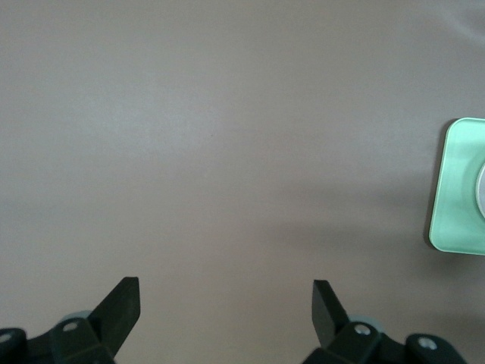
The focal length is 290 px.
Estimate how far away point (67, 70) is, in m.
0.564
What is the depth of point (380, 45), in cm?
55.7
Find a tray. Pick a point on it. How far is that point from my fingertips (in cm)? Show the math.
Where the fingertips would meet: at (226, 296), depth ≈ 16.4 cm
Tray: at (458, 190), depth ≈ 57.9 cm
Forward = object depth - fingertip depth = 57.9 - 16.4 = 41.5 cm
Right of the fingertips ≈ 43.6 cm
Down from the fingertips ≈ -5.1 cm
Straight-line distance = √(forward² + right² + down²) = √(41.5² + 43.6² + (-5.1)²) = 60.4 cm
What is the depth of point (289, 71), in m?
0.563
